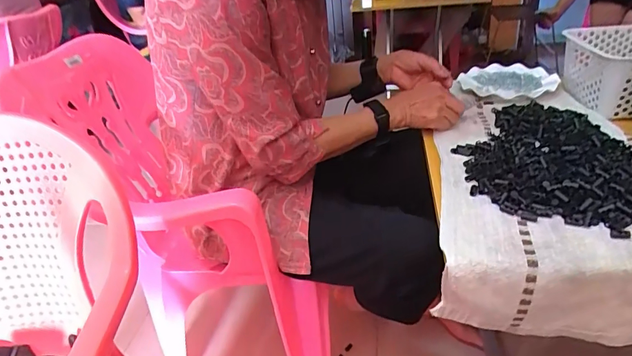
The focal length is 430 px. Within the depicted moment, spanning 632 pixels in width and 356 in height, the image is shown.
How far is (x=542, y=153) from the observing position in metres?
0.657

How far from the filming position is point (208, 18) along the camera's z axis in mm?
568

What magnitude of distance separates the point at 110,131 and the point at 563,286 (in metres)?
0.831

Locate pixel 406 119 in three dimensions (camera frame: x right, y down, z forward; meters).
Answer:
(0.156, -0.100, 0.735)

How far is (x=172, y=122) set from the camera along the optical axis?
71.5 cm

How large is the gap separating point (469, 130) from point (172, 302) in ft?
2.157

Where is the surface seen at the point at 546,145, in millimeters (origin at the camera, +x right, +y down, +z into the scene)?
(362, -51, 672)

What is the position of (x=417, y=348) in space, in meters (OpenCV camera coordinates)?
(0.223, 0.374, 0.940)

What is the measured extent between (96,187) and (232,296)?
0.553 meters

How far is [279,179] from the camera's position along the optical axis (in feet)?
2.314

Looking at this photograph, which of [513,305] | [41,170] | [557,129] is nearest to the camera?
[513,305]

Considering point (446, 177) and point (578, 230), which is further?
point (446, 177)

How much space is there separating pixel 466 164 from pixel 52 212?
59.7cm

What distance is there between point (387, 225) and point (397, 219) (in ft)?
0.059

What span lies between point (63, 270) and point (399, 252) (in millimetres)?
489

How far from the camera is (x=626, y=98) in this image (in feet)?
2.397

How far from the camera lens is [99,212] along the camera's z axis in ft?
2.120

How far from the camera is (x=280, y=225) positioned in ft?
2.305

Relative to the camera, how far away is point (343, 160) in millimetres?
770

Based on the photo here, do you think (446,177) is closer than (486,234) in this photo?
No

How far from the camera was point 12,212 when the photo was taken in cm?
60.8

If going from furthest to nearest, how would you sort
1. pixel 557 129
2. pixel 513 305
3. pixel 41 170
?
pixel 557 129
pixel 41 170
pixel 513 305

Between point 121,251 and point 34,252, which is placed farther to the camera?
point 34,252
